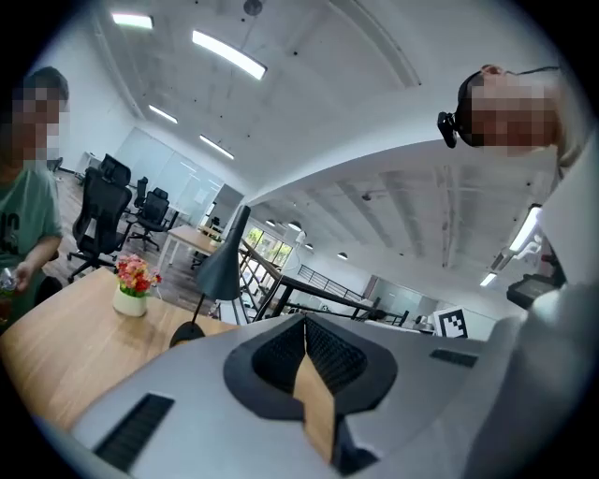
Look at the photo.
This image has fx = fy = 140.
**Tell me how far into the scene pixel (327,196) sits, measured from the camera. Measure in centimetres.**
Estimated at 433.0 cm.

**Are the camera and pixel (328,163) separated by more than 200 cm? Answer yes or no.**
No.

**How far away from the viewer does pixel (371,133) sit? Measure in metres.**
Estimated at 1.135 m.

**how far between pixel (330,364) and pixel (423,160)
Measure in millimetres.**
About 1185 mm, straight-line.

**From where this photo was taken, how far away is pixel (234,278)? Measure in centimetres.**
Close to 36.7 cm.

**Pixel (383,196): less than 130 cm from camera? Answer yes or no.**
No.

